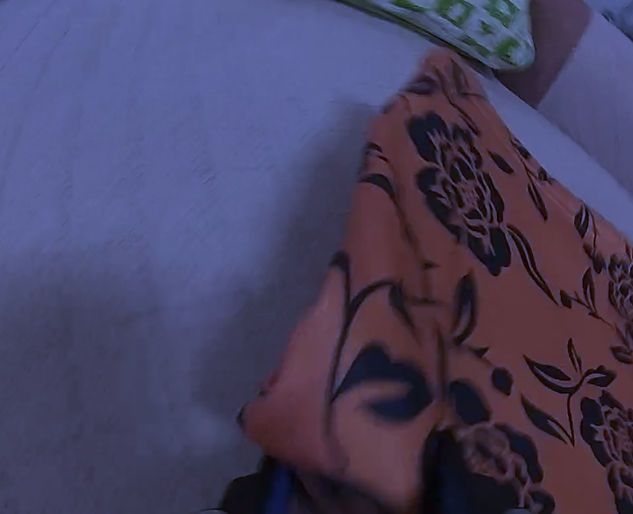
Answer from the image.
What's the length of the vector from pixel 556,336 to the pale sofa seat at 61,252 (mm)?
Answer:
Roughly 217 mm in a straight line.
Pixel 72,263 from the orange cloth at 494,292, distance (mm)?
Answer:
Roughly 167 mm.
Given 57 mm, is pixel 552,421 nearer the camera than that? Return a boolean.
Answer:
false
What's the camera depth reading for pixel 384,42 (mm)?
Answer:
The camera is 406 mm from pixel 384,42.
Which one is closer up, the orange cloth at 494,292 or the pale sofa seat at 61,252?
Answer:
The pale sofa seat, by the look of it.
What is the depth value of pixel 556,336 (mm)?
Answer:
It's roughly 170 mm from the lens.
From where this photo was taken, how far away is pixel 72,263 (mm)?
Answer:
That's 131 mm.
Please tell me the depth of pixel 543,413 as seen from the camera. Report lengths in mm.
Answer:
137 mm from the camera.
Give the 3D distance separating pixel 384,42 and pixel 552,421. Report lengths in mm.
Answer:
410 mm
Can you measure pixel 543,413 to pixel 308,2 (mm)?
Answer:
Just about 474 mm.
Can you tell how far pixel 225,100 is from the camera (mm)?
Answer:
Roughly 225 mm from the viewpoint.
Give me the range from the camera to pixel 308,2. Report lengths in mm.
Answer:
It's about 419 mm away.
